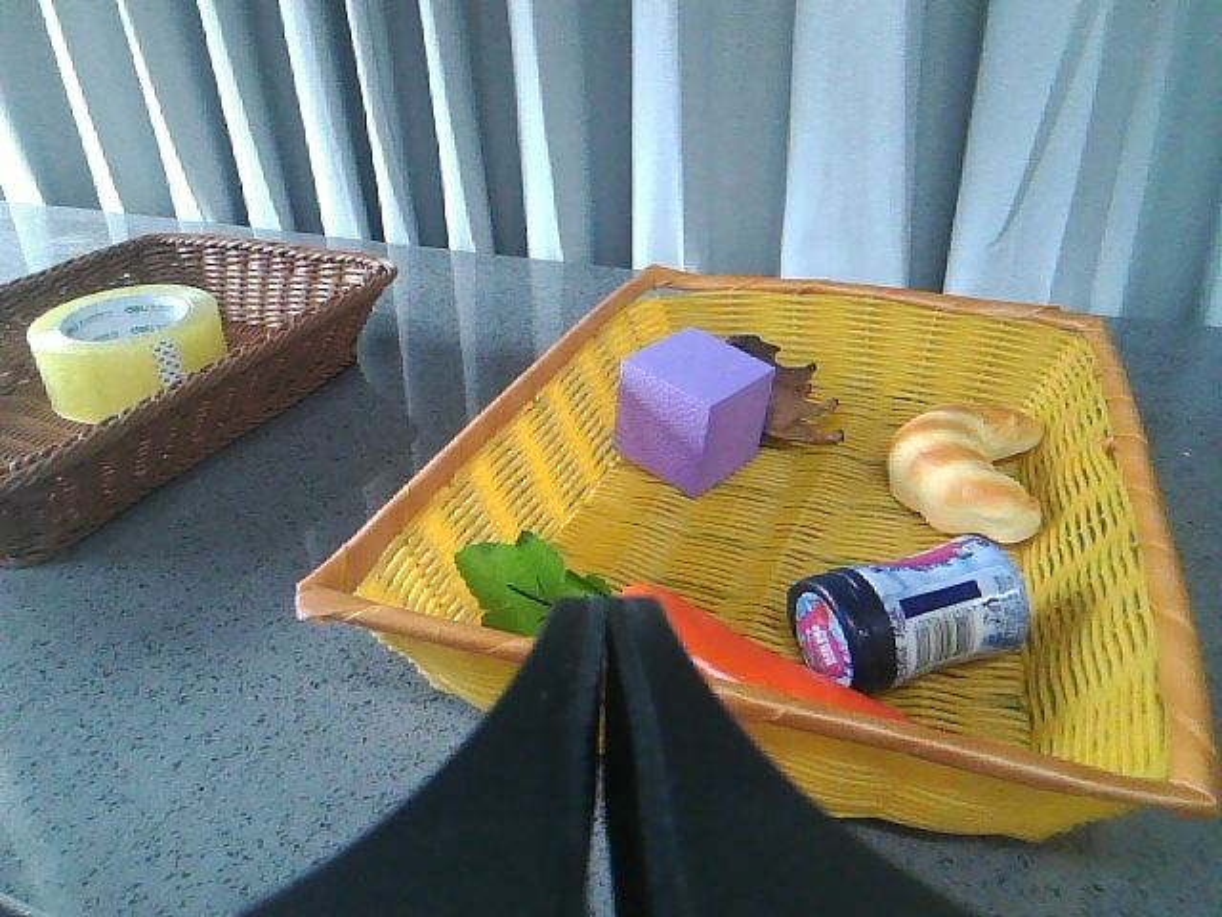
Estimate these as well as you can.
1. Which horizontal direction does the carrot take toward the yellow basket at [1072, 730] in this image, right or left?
right
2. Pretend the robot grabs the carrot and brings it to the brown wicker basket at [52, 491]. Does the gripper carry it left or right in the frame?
left
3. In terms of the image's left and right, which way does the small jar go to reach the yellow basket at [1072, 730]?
right
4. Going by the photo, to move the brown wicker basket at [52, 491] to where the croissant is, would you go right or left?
right
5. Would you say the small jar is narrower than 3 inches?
Yes
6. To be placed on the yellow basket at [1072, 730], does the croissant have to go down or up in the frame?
down
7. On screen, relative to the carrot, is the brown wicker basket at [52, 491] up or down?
up
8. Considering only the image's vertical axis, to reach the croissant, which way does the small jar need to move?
up
